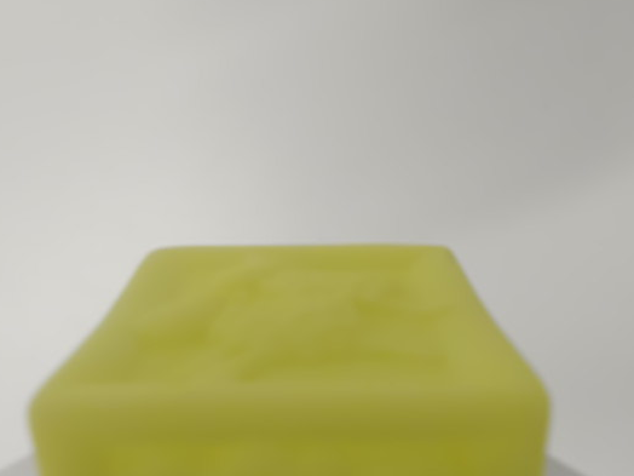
The surface at (304, 205) is at a depth of 36.4 cm.
The surface at (304, 205) and the surface at (398, 121) sit about 7.3 cm from each other.
The image puts the surface at (398, 121) at a depth of 35.2 cm.
